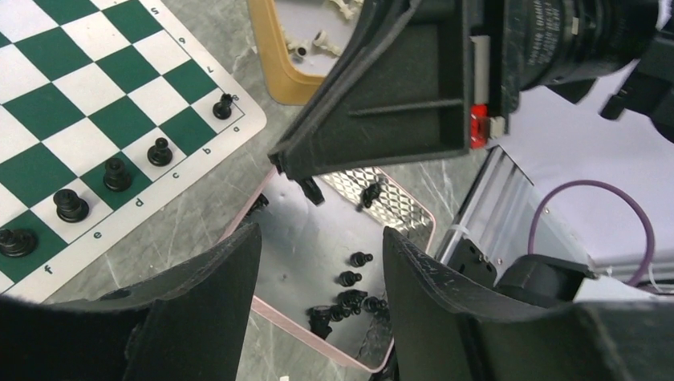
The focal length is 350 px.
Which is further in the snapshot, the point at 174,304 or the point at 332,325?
the point at 332,325

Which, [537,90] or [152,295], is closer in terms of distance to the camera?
[152,295]

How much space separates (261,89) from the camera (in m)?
0.372

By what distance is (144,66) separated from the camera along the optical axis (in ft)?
1.034

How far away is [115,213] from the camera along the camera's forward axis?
27.1 centimetres

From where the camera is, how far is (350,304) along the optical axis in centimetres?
33.6

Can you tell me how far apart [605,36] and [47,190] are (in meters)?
0.365

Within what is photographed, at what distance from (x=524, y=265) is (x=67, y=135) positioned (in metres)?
0.404

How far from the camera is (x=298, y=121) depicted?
158 mm

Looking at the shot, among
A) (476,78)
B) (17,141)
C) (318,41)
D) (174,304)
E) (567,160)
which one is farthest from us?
(567,160)

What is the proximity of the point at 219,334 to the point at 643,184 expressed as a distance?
0.579 m

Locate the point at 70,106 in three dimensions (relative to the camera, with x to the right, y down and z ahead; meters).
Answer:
(-0.216, -0.068, 0.277)

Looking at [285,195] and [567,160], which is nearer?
[285,195]

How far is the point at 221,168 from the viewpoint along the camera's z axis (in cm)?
32.5

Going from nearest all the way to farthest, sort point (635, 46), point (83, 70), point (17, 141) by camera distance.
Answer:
1. point (635, 46)
2. point (17, 141)
3. point (83, 70)

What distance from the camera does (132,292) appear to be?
77 mm

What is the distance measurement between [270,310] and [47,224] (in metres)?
0.174

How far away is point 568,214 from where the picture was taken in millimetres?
558

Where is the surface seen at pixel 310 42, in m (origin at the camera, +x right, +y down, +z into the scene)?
(-0.032, -0.178, 0.418)

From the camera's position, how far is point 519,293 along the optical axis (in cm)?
29.2

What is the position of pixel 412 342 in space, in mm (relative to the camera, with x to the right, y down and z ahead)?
(20, 40, 90)

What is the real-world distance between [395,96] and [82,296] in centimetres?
26.0

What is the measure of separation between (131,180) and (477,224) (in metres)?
0.415
